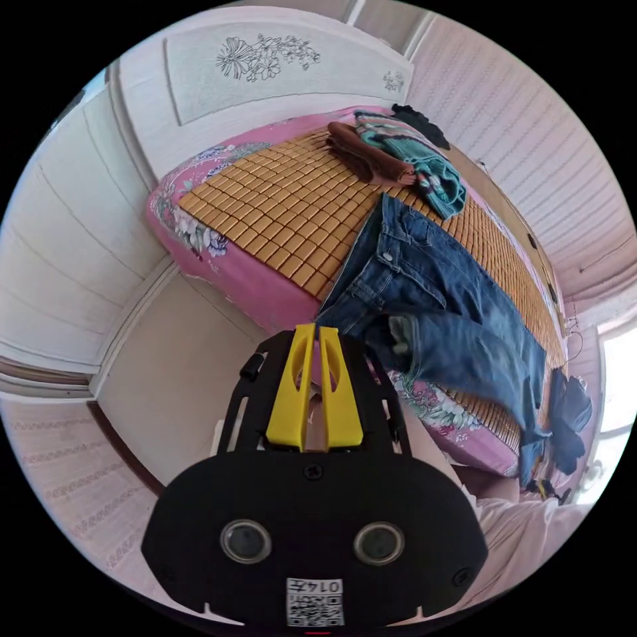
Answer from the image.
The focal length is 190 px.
Q1. What's the camera depth reading for the spot at pixel x=221, y=241 in centimetres?
A1. 28.5

Q2. camera to the spot at pixel x=231, y=335 longer than camera to the spot at pixel x=348, y=206?
A2. yep

Q3. Depth estimate for the spot at pixel x=179, y=466, please. Answer in centimetres.
A3. 56.6

Q4. How far away from the viewer does the spot at pixel x=364, y=228 sit in centimetres?
A4. 32.6

Q5. How far does the camera sit from the spot at pixel x=392, y=235 in centimetres?
A5. 31.5

Q6. Report the depth value at the spot at pixel x=182, y=300. Answer in centimetres.
A6. 73.1

